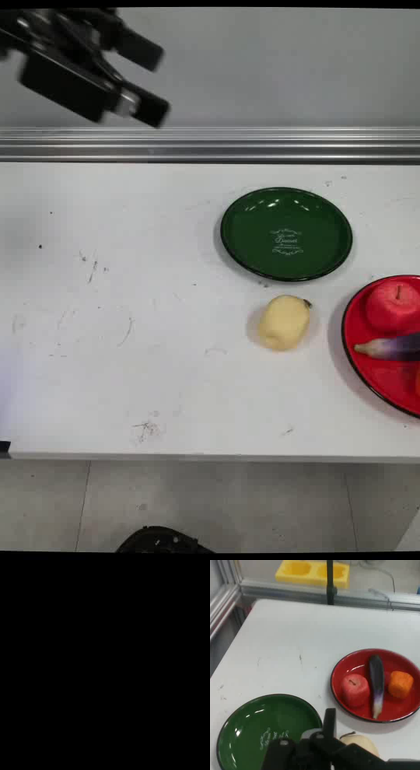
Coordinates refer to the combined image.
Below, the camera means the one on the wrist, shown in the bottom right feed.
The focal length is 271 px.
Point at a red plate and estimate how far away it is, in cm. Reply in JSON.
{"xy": [404, 708], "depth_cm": 67.4}
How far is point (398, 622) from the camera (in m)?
0.912
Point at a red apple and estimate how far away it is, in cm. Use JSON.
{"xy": [355, 690], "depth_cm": 63.1}
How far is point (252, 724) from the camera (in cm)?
62.1
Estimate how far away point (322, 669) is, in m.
0.760
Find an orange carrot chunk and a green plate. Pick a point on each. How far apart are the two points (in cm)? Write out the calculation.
Orange carrot chunk: at (400, 684), depth ≈ 66.0 cm
Green plate: at (264, 735), depth ≈ 60.8 cm
Offset in the image plane ≈ 33.1 cm
Depth offset = 66.0 − 60.8 = 5.2 cm
Total distance = √(offset in the image plane² + depth offset²) = √(33.1² + 5.2²) = 33.5 cm
